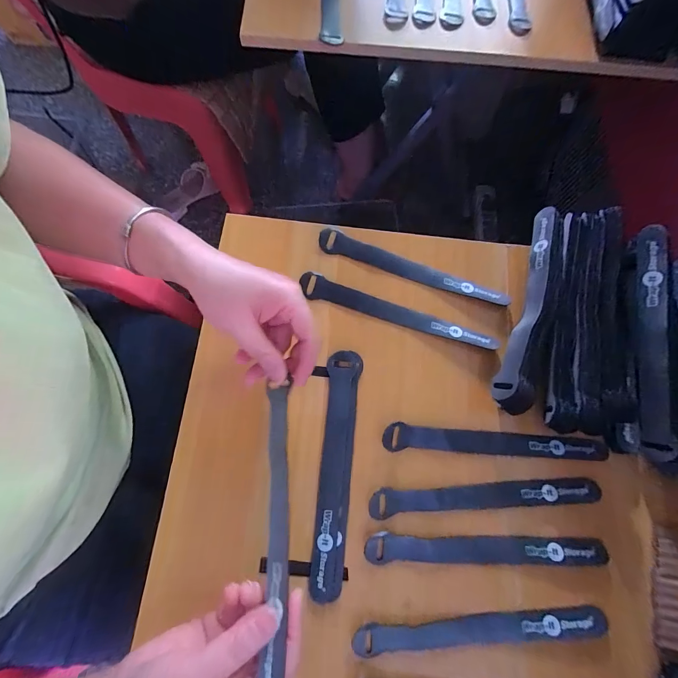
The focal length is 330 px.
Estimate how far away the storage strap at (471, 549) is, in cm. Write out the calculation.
Endpoints: (365, 547), (607, 550)
Physical size ~ 20.6 cm
Size in pixels = sqrt((607 - 365)**2 + (550 - 547)**2) = 242 px
Depth = focal length * physical size / size in pixels = 330 * 20.6 / 242 = 28.1 cm
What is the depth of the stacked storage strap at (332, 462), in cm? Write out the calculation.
Endpoints: (345, 350), (323, 605)
Physical size ~ 22.1 cm
Size in pixels = sqrt((345 - 323)**2 + (605 - 350)**2) = 256 px
Depth = focal length * physical size / size in pixels = 330 * 22.1 / 256 = 28.5 cm
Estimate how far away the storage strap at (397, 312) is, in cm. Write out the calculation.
Endpoints: (299, 281), (499, 348)
Physical size ~ 20.7 cm
Size in pixels = sqrt((499 - 299)**2 + (348 - 281)**2) = 211 px
Depth = focal length * physical size / size in pixels = 330 * 20.7 / 211 = 32.4 cm
